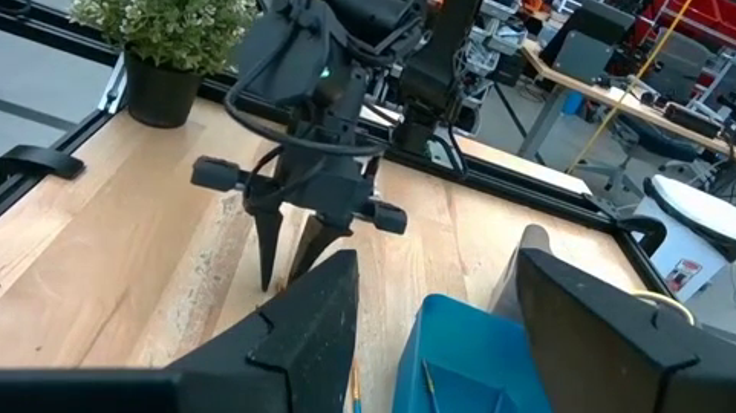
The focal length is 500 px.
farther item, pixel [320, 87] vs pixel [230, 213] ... pixel [230, 213]
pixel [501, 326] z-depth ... 0.422 meters
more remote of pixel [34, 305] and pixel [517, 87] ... pixel [517, 87]
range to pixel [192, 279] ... 0.416 meters
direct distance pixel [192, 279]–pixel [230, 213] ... 0.098 meters
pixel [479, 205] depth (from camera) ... 0.702 meters
